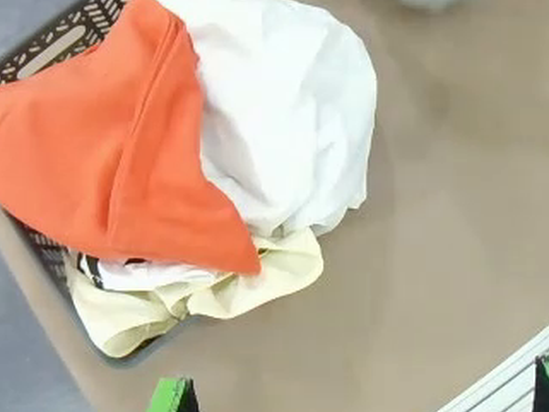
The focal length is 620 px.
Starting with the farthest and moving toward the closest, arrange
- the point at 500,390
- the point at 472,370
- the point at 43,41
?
the point at 500,390, the point at 472,370, the point at 43,41

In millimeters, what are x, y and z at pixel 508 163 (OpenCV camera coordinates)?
(250, -46, 631)

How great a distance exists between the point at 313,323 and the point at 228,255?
0.653 ft

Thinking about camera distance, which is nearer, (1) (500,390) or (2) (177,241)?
(2) (177,241)

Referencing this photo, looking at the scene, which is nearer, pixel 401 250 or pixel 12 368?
pixel 401 250

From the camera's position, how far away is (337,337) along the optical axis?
61.6 cm

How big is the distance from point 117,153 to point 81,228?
62mm

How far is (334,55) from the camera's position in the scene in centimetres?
52.6

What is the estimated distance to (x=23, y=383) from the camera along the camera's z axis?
1484mm

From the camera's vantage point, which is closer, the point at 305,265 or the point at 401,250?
the point at 305,265

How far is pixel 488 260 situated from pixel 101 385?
1.394 feet

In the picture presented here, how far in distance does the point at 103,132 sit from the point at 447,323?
38.6cm

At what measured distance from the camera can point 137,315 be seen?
47.9 centimetres

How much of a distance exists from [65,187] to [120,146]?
0.05m

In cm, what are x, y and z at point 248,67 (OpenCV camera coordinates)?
(-2.2, -11.4, 50.3)

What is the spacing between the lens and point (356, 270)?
62.4 centimetres

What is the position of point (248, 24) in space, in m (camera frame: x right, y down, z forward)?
(-0.024, -0.155, 0.518)

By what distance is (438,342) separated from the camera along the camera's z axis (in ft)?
2.00

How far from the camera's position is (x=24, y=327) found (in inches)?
59.12

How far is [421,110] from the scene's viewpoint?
2.106 ft

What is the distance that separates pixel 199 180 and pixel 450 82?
13.21 inches

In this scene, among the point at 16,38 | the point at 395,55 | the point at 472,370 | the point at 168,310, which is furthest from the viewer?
the point at 16,38

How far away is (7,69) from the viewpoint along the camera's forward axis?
0.55 metres
